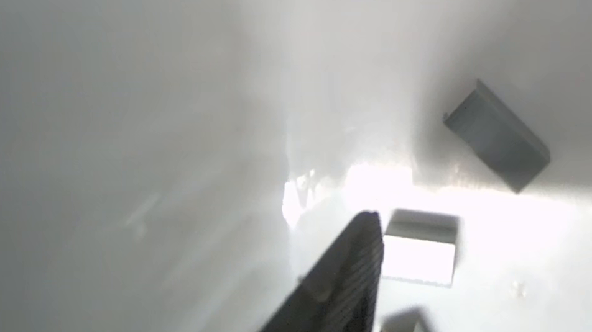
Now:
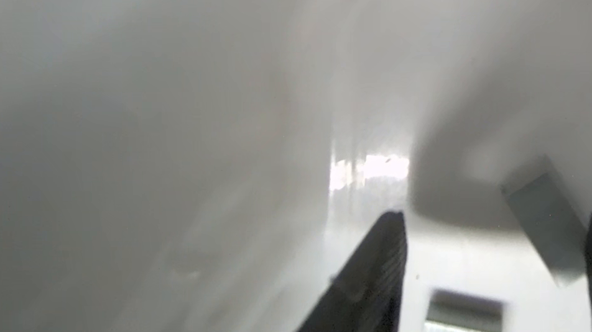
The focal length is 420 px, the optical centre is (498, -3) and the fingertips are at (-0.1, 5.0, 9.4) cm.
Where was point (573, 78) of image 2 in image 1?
out of view
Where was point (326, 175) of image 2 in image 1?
[286, 108]
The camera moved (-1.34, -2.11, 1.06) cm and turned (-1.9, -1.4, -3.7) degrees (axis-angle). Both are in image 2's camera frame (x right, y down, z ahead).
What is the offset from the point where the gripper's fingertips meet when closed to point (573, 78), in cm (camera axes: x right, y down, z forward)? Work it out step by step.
Match in image 1: out of view, so can't triangulate
Depth ≈ 9.6 cm
Right of the camera = (x − centre x) × depth / focal length = (573 − 498) × 9.6 / 420 = 1.7 cm
Down from the camera = (y − centre y) × depth / focal length = (78 − (-3)) × 9.6 / 420 = 1.9 cm
From the fingertips = (right, down, depth) − fingertips = (1.7, 1.9, 9.6) − (-0.1, 5.0, 9.4) = (1.8, -3.1, 0.2) cm
If I closed now, would that point be between the fingertips? no
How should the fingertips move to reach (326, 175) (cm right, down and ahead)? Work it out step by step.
Match in image 1: (286, 108)
Lens distortion: small
With the camera's turn undone = (286, 108) rotated by (1.9, 1.4, 3.7) degrees = (294, 79)
Disparity in y = 79 − 175 = -96 px
Pixels from centre = 79 − (-3) = 82 px
Depth = (focal length × move down − pixels from centre × move ahead) / disparity = (420 × (-2.11) − 82 × 1.06) / (-96) = (-886.2 − 86.92) / (-96) = -973.12 / (-96) = 10.1 cm
Right of the camera ≈ -4.1 cm
Down from the camera ≈ 4.0 cm
From the fingertips = (right, down, depth) − fingertips = (-4.1, 4.0, 10.1) − (-0.1, 5.0, 9.4) = (-4.0, -1.0, 0.7) cm
If I closed now, would that point be between the fingertips? maybe
